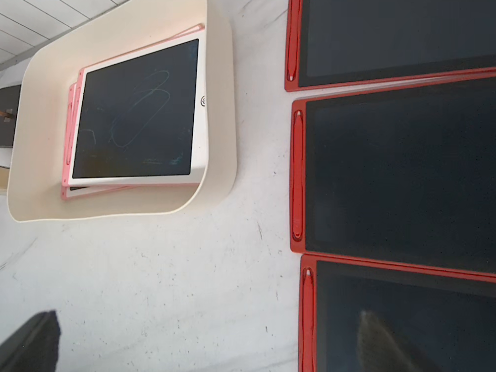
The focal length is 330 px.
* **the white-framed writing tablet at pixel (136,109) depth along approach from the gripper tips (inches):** 14.8
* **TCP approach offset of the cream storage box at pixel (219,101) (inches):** 10.5
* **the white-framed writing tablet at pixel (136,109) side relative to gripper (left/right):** left
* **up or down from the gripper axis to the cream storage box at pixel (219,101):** down
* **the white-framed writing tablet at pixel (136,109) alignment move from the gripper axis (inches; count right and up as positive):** -4.1, -3.4
